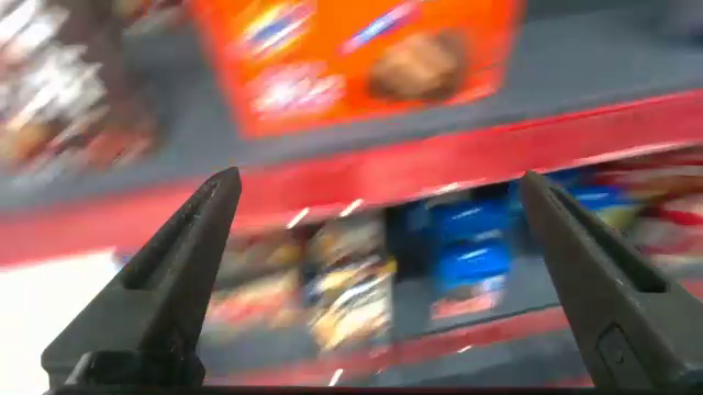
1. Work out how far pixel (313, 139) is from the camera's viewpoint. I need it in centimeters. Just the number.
24.6
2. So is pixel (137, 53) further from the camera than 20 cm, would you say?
yes
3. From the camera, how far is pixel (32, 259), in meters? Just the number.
0.236
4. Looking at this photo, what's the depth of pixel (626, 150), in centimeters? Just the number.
25.9
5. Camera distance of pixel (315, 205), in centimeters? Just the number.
25.0
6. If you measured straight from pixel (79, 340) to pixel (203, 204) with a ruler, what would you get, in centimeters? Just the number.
4.4
